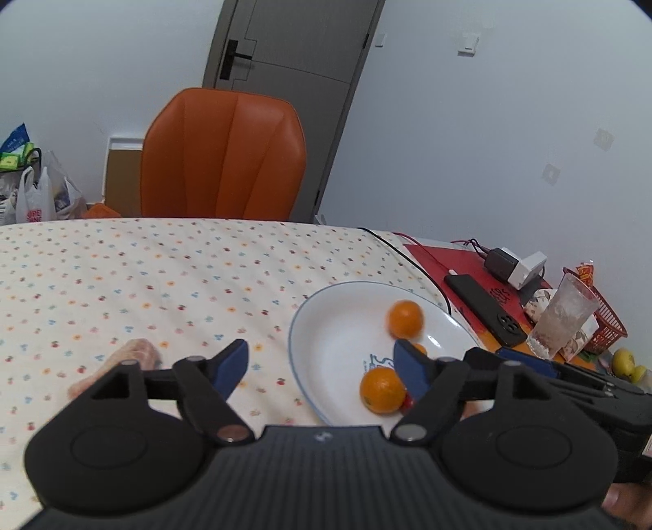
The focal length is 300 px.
Operator: Give a pixel on a charger, and its distance along the optical axis in millimetres.
Robot: (516,263), 504 millimetres
Operator: Is there an orange chair in this image?
Robot: yes
Operator: Give a pixel on the white plate, and its distance along the optical axis in millimetres.
Robot: (298,326), 258 millimetres
Operator: How much further from the camera does pixel (95,173) appear to be than the big orange near (404,319)?
Robot: Approximately 1060 millimetres.
